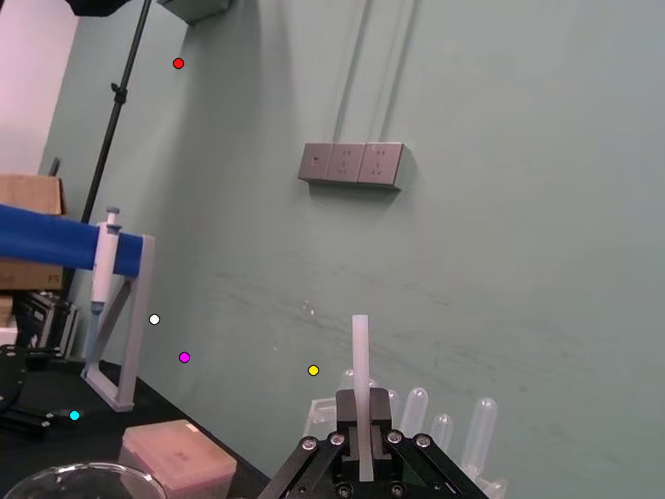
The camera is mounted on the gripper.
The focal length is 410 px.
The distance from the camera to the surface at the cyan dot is 0.375 meters.
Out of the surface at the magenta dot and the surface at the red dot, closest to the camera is the surface at the magenta dot.
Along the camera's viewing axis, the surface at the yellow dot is 0.880 meters out.
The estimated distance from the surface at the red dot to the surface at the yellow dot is 1.219 meters.
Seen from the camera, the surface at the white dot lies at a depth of 1.282 meters.
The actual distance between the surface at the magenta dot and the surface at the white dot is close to 0.207 meters.
